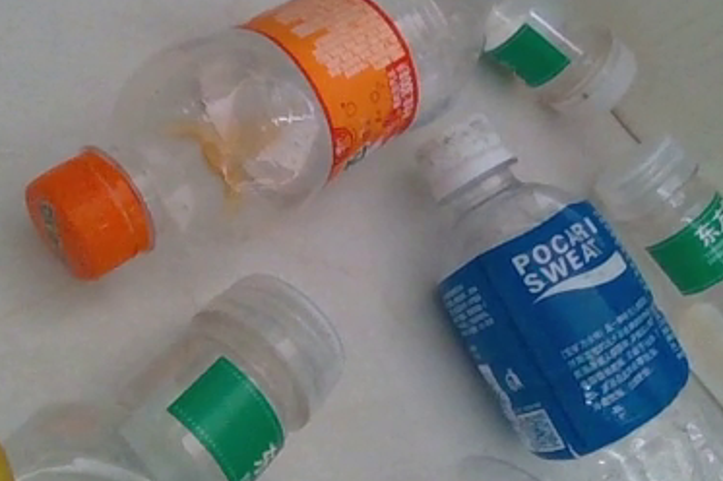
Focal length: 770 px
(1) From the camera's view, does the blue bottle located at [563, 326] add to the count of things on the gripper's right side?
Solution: Yes.
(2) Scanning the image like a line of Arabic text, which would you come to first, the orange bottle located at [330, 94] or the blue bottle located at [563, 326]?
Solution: The blue bottle.
